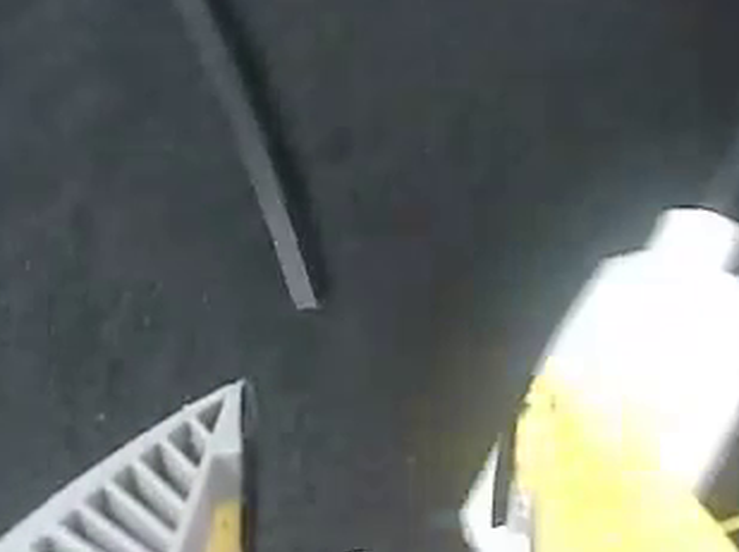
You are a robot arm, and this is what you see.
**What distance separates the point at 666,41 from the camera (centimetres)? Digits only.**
16.8

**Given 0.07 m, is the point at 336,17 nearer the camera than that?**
Nope.

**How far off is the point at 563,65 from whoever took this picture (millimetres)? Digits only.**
169

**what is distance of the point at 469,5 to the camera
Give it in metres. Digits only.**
0.169

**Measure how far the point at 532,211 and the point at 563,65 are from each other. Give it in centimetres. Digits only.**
2.3

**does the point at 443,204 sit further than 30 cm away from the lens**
Nope.

